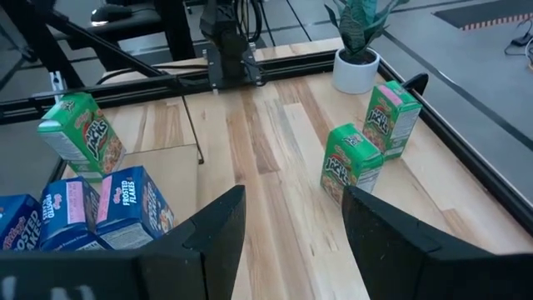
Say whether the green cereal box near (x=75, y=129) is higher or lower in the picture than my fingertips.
higher

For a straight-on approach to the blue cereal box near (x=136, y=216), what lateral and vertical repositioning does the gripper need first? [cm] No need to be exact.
13 centimetres left; 9 centimetres down

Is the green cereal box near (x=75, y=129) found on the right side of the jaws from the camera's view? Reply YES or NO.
NO

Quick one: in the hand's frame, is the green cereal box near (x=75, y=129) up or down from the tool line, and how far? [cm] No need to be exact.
5 centimetres down

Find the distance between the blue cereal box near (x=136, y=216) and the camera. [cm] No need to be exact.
25 centimetres

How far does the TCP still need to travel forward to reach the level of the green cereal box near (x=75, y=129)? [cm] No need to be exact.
27 centimetres

